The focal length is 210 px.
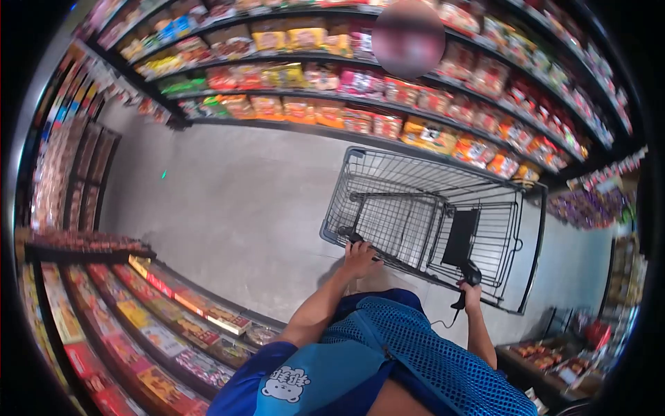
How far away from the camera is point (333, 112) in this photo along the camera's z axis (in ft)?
4.18

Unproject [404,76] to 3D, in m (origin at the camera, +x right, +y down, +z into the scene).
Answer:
(0.326, -0.566, 0.769)

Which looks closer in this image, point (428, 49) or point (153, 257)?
point (428, 49)

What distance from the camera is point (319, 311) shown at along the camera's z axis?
15.80 inches

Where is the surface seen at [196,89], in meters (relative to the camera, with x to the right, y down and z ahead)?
(-0.953, -0.821, 1.122)

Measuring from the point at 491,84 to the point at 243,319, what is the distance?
191.8 centimetres

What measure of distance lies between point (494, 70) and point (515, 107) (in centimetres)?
21.7

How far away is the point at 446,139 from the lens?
1180mm

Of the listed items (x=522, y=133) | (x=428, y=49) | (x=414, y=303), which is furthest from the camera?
(x=522, y=133)

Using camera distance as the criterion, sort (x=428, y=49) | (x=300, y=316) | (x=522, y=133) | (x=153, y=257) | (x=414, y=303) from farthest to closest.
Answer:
(x=153, y=257) → (x=522, y=133) → (x=428, y=49) → (x=414, y=303) → (x=300, y=316)

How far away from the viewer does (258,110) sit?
4.534 ft

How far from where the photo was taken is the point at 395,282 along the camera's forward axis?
2.060ft

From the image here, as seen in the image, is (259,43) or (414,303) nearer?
(414,303)

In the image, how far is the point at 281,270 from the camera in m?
1.46

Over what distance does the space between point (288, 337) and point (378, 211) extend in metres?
0.79

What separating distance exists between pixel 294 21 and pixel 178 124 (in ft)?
5.72

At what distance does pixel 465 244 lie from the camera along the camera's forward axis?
753 millimetres

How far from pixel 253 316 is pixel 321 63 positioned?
161.8 centimetres

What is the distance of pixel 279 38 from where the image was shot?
2.341 feet

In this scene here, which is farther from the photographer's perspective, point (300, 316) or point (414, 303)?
point (414, 303)

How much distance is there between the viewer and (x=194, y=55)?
31.35 inches

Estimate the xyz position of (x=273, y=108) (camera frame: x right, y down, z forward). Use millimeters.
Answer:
(-389, -664, 1321)

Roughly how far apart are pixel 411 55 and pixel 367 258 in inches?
31.01
